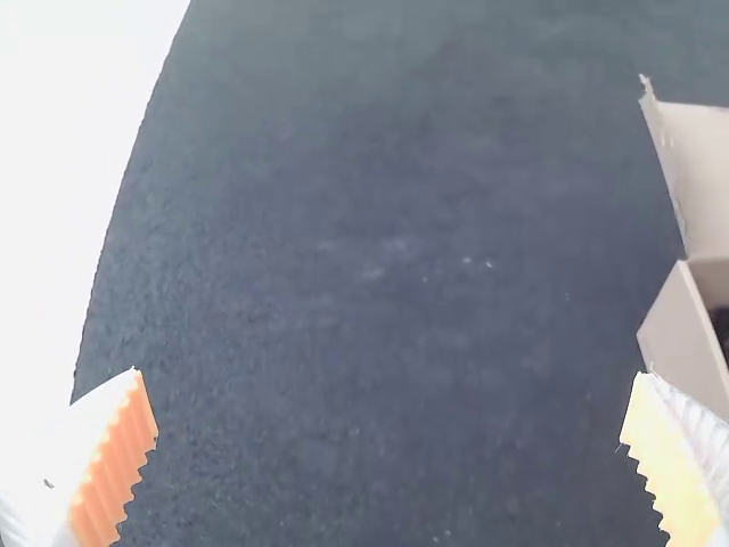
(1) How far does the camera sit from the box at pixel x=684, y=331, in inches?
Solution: 14.0 inches
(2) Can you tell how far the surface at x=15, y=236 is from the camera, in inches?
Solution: 19.0 inches
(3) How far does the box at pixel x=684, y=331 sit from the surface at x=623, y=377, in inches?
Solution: 2.6 inches
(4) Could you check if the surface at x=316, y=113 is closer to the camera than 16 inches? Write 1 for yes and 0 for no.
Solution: 0
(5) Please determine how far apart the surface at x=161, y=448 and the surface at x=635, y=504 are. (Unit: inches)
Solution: 11.9 inches
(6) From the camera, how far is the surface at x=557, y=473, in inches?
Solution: 14.3 inches
